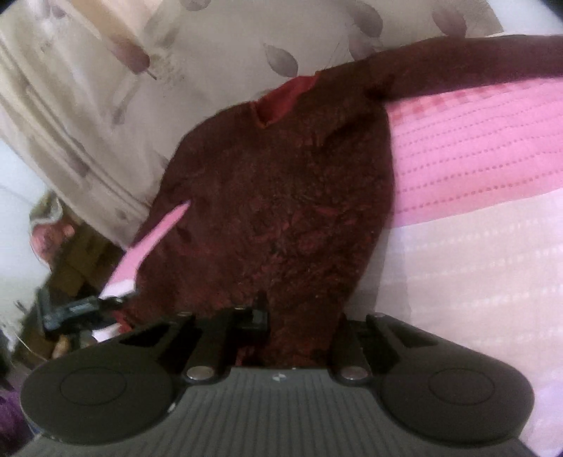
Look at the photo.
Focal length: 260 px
**In this picture, how far from the camera is the leaf-print pillow at pixel <158, 70>? Roughly is fine.**
43 centimeters

**In this picture, how far from the camera is the pink quilted cover at pixel <475, 148>? Roughly is fine.**
15 centimeters

**In this picture, how far from the camera is point <70, 283>? Roughly is fine.**
95 centimeters

**In this picture, how far from the camera is point <385, 347>? Roughly is fine.**
7 centimeters

**In this picture, how far from the camera is point <484, 90>? Roughly is fine.**
17 centimeters

